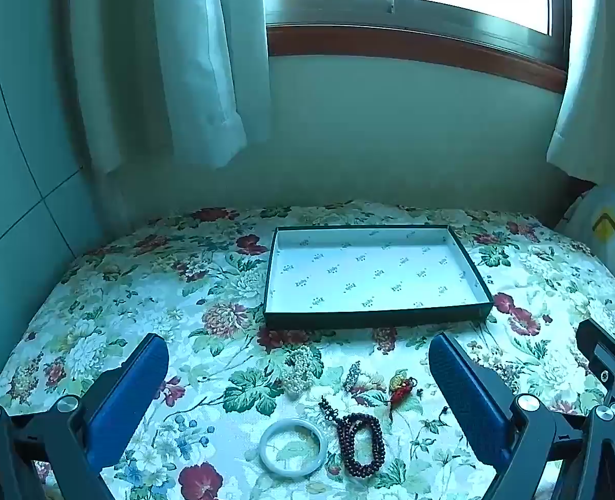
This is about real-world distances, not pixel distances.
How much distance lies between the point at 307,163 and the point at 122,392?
28.32 inches

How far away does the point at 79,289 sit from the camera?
0.48 metres

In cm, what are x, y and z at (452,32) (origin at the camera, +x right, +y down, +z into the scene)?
(39.3, -58.0, 62.9)

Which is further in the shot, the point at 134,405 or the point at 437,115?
the point at 437,115

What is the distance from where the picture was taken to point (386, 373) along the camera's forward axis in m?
0.36

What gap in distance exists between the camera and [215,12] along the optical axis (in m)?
0.42

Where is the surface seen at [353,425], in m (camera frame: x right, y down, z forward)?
(0.050, 0.189, 0.301)

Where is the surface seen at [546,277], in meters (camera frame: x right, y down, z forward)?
(0.460, 0.053, 0.479)

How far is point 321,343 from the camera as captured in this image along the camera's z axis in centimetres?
40.0

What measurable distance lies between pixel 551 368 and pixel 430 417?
8.23 inches

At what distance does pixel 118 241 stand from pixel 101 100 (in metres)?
0.33

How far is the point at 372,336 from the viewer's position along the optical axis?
0.41 m

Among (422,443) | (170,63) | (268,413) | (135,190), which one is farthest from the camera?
(135,190)

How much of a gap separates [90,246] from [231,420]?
2.224 ft

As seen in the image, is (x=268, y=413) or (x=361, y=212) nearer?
(x=268, y=413)

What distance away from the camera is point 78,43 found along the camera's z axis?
41.2cm

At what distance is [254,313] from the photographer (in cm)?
44.6

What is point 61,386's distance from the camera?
0.31 metres

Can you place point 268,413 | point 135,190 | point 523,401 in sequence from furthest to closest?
point 135,190 > point 268,413 > point 523,401

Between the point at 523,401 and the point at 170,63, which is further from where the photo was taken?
the point at 170,63

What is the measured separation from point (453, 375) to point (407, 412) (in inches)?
10.40

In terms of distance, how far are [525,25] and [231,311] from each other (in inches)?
42.18

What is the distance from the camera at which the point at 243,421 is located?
0.31m
